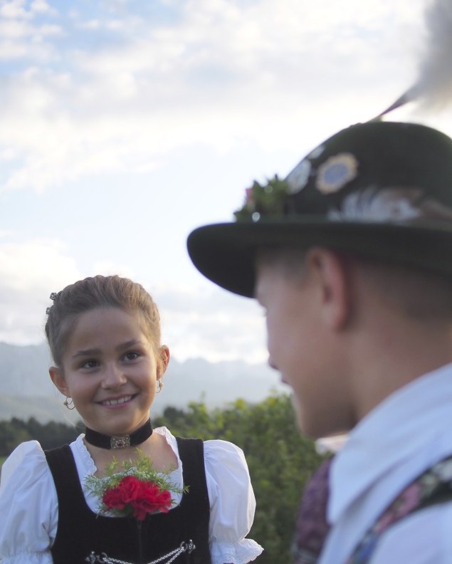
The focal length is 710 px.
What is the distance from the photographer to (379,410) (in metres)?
1.40

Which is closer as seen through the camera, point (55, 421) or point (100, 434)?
point (100, 434)

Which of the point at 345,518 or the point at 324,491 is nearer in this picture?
the point at 345,518

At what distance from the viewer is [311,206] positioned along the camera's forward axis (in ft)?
5.21

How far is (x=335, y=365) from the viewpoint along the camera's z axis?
1.51 metres

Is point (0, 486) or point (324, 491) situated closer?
point (324, 491)

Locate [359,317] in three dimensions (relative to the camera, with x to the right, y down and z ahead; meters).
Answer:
(0.28, 0.07, 1.47)

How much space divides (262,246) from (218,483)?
1.89 m

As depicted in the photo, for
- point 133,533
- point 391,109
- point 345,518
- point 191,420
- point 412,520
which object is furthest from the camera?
point 191,420

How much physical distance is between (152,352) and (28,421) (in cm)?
502

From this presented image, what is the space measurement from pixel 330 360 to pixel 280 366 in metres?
0.16

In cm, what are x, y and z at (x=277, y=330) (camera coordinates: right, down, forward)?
(12, 11, 162)

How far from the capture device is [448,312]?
146 centimetres

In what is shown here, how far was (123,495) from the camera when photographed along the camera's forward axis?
2.96 m

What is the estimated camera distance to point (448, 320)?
1453 mm

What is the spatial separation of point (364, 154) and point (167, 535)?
2.14 m

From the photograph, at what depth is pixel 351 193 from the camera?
1528 mm

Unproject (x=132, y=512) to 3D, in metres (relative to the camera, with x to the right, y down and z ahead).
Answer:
(-0.40, 0.98, 3.00)

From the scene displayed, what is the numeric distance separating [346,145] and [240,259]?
1.87ft

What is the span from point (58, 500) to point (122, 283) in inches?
41.7

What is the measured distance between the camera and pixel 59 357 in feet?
11.2

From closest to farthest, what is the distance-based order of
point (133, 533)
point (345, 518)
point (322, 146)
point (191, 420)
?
point (345, 518)
point (322, 146)
point (133, 533)
point (191, 420)

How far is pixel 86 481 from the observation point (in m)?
3.14
